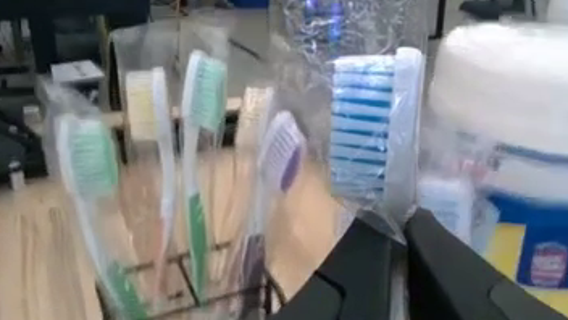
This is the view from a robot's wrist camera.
Say the depth of the spot at pixel (352, 264). (Unit: inches) Leave out the unit.
3.1
How much distance separates the camera from the spot at pixel (459, 296) in inches? Leave out the unit.
2.6
Farther one, the spot at pixel (560, 188) or the wrapped blue-bristled brush at (373, 139)?
spot at pixel (560, 188)
The wrapped blue-bristled brush at (373, 139) is how far from the spot at pixel (352, 264) in inches? Leave out the unit.
0.9
How far is the spot at pixel (191, 238) from where the picture was taken in inches? Leave out the unit.
9.8
Distance from camera to the spot at pixel (47, 298) minus distance to the spot at pixel (476, 259): what is it in inches? Leave out the unit.
12.8
